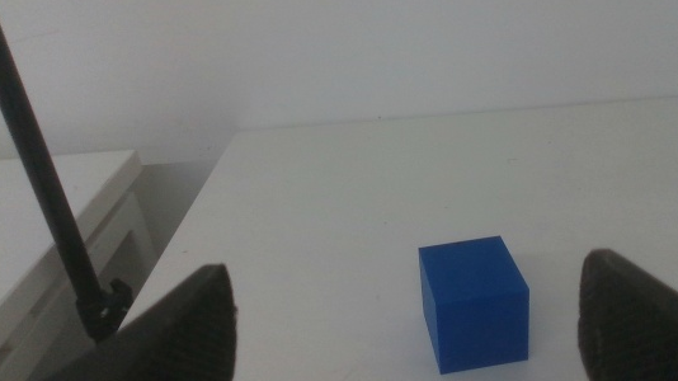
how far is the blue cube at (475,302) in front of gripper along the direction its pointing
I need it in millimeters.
Approximately 142 millimeters.
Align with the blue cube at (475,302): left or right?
Right.
